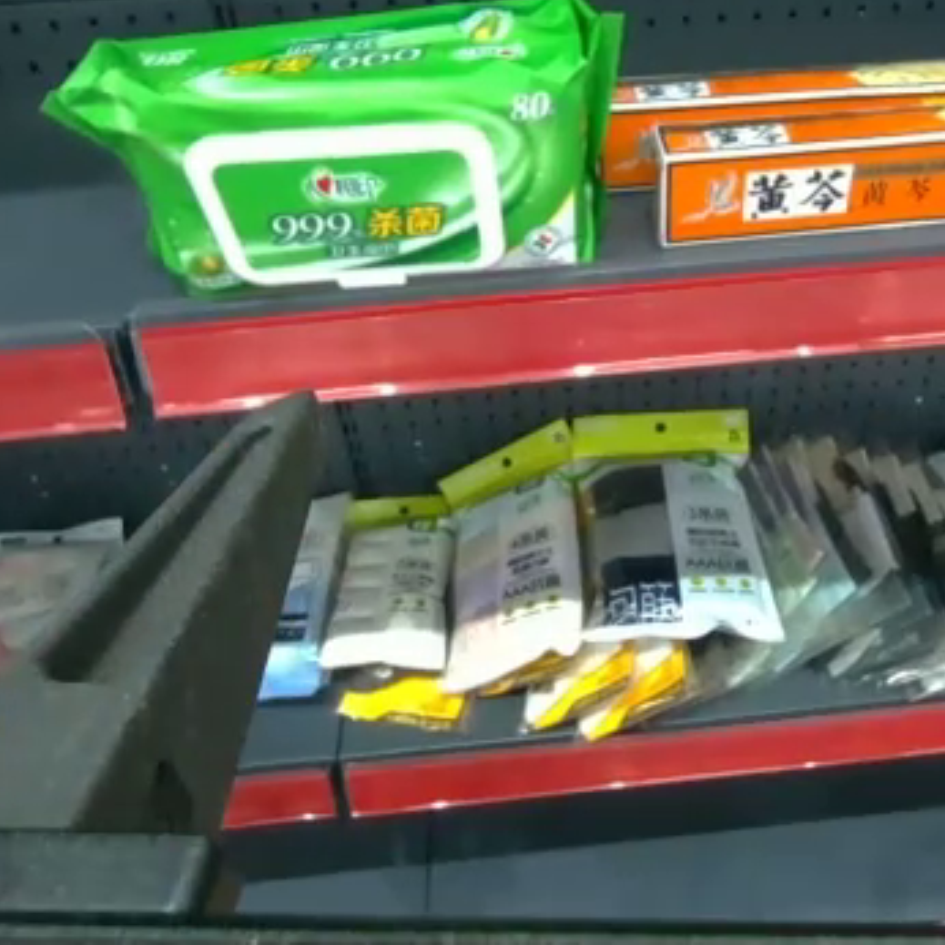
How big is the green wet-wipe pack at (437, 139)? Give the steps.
True size ~ 18.5 cm
Opposite edges: (134, 174), (604, 121)
Size in pixels = sqrt((604 - 134)**2 + (174 - 121)**2) = 473 px
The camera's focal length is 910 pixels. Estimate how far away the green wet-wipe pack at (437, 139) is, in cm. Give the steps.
Depth = focal length * true size / size in pixels = 910 * 18.5 / 473 = 35.6 cm
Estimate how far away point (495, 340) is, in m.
0.404
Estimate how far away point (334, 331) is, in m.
0.398
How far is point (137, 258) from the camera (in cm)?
44.0
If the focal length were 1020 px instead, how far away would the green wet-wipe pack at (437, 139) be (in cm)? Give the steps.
Depth = focal length * true size / size in pixels = 1020 * 18.5 / 473 = 39.9 cm
